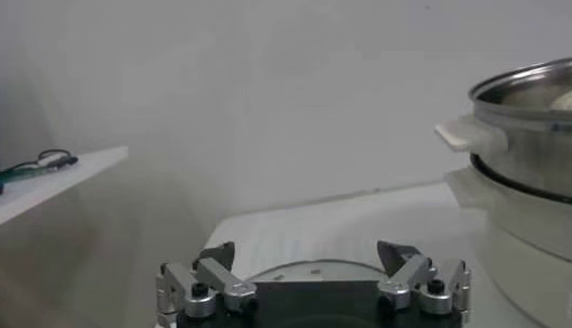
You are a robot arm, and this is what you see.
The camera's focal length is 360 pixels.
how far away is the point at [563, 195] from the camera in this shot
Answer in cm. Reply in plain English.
The distance from the camera to the point at [563, 195] is 26.7 cm.
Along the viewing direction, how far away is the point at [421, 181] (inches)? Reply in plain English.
The point at [421, 181] lies at roughly 27.9 in from the camera.
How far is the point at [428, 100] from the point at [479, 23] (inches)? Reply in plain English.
The real-world distance between the point at [428, 100] and the point at [479, 23] is approximately 6.0 in.
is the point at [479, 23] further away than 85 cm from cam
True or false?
false
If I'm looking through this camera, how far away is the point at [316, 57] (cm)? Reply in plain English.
The depth of the point at [316, 57] is 66.3 cm.
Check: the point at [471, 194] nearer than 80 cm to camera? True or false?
true
